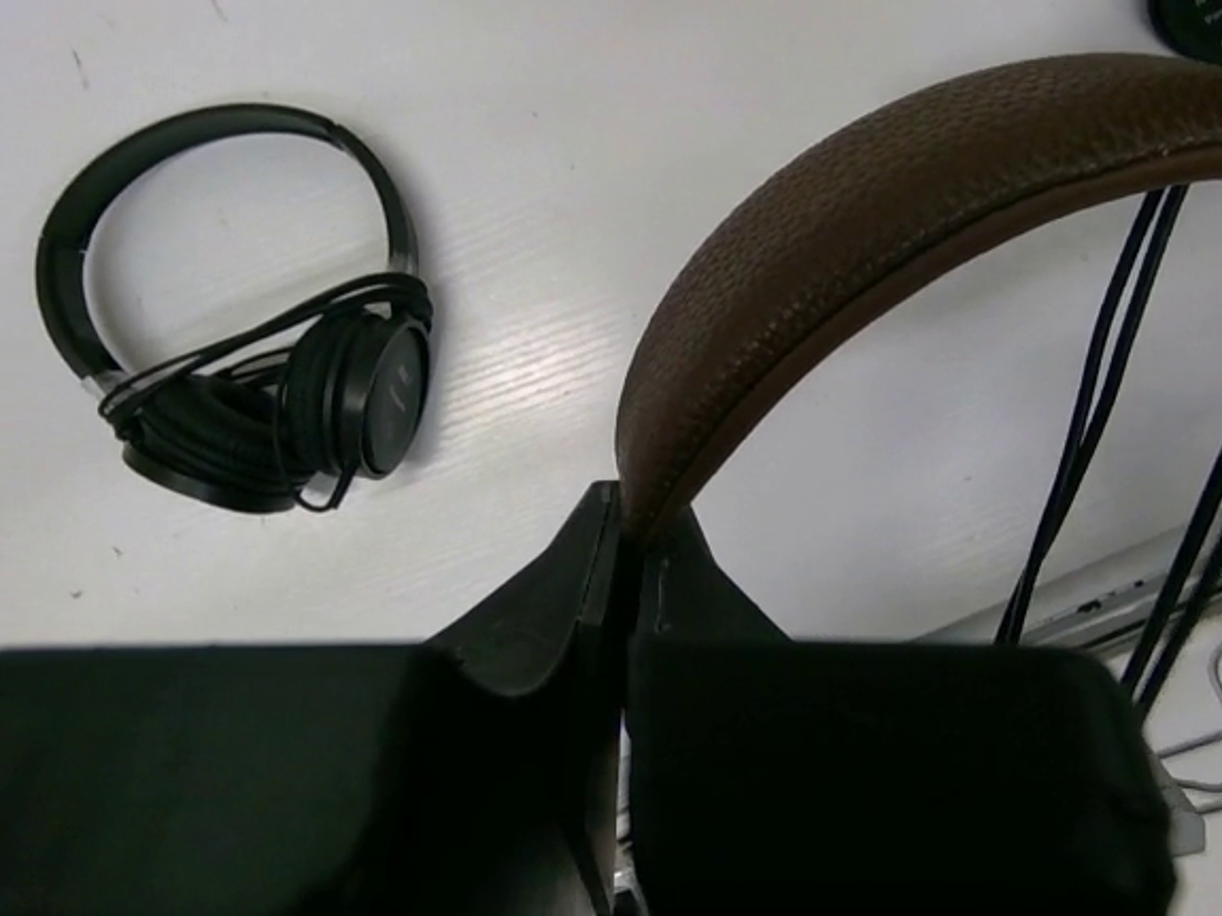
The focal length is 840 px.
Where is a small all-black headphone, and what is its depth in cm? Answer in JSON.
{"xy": [239, 436], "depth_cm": 30.7}
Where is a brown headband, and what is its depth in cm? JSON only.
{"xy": [1008, 149], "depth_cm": 9.5}
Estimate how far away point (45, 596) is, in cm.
36.2
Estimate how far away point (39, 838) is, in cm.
3.0
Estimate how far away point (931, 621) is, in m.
0.39
